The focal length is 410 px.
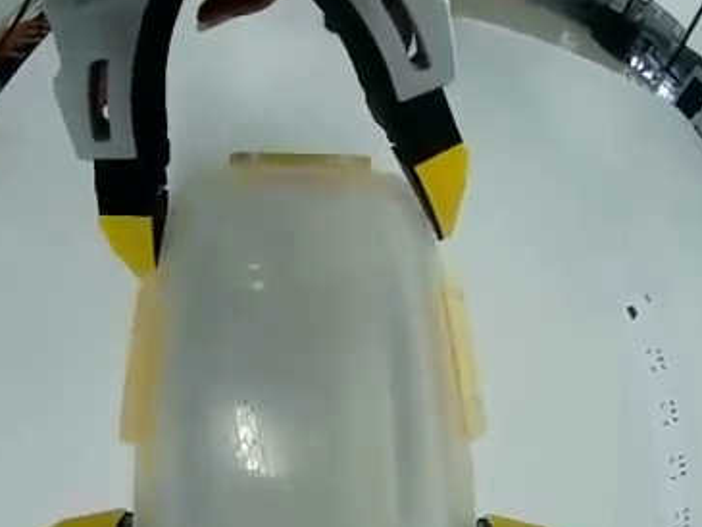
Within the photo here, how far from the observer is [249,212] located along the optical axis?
0.189 m

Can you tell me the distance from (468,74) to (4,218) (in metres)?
0.462

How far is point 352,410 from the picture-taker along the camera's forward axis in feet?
0.490

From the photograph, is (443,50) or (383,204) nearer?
(443,50)

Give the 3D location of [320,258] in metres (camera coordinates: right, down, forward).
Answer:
(-0.014, -0.002, 0.182)

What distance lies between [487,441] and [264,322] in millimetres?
134

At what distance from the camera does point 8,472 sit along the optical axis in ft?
0.439

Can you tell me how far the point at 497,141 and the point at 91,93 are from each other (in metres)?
0.325

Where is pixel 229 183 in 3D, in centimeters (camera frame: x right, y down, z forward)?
(-5.9, -4.1, 19.5)

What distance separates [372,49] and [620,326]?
0.880 ft

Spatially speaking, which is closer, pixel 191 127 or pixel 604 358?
pixel 604 358

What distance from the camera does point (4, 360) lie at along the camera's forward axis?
16.6 centimetres

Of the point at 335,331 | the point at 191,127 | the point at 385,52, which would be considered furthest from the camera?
the point at 191,127

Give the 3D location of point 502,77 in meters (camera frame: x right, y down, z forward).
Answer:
(0.184, -0.224, 0.423)

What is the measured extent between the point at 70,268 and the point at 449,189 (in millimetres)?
217

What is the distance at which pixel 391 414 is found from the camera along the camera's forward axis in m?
0.150

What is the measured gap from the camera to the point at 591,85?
0.504 m

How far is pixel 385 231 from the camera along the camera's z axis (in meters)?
0.194

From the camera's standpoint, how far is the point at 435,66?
0.110 meters

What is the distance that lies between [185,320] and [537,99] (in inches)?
17.61

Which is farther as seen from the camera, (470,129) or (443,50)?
(470,129)

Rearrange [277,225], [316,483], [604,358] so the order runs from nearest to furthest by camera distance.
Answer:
[316,483] → [277,225] → [604,358]

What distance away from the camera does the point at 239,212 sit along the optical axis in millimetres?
188
